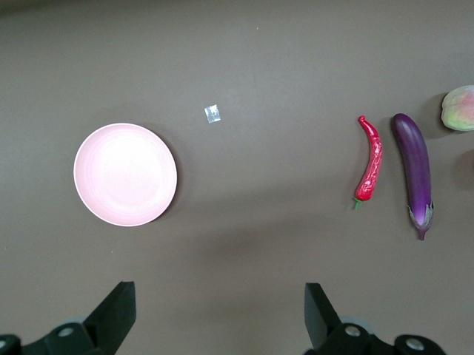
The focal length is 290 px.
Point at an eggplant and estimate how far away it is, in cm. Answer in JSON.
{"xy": [407, 133], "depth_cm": 51.2}
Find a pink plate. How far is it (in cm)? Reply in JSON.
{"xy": [126, 177], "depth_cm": 56.2}
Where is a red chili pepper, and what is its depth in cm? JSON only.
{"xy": [364, 191], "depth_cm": 53.9}
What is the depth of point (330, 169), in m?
0.56
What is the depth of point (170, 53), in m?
0.53
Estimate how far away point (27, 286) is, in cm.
60.7
